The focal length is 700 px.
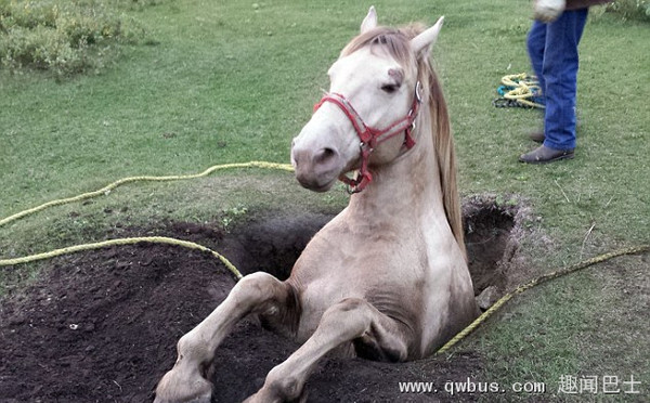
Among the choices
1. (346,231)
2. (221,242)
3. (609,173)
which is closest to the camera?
(346,231)

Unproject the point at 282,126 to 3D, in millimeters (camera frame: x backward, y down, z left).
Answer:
(-6062, -653, 371)

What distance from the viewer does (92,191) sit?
15.6 feet

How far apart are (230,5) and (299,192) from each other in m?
7.01

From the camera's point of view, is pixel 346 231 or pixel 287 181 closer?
pixel 346 231

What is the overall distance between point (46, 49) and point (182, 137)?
2893mm

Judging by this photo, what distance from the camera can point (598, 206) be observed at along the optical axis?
4.21 metres

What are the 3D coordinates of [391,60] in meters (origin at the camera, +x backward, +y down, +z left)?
(-2.70, -0.55, -0.26)

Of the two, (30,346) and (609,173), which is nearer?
(30,346)

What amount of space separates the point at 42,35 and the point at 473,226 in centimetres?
600

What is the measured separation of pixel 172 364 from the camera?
277 cm

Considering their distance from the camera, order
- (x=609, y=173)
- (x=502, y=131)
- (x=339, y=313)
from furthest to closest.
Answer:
(x=502, y=131) > (x=609, y=173) > (x=339, y=313)

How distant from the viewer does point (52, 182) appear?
4961 millimetres

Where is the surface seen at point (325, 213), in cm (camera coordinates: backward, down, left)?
(-440, 8, 0)

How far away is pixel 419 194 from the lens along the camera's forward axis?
9.89 feet

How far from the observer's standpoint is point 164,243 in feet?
12.3

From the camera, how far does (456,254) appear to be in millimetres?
3160

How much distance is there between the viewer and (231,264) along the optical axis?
3.64 m

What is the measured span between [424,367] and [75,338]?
5.02 ft

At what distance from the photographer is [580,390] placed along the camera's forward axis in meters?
2.69

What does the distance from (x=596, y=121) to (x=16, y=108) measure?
17.0 ft

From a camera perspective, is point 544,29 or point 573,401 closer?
point 573,401

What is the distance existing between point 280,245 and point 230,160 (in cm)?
141
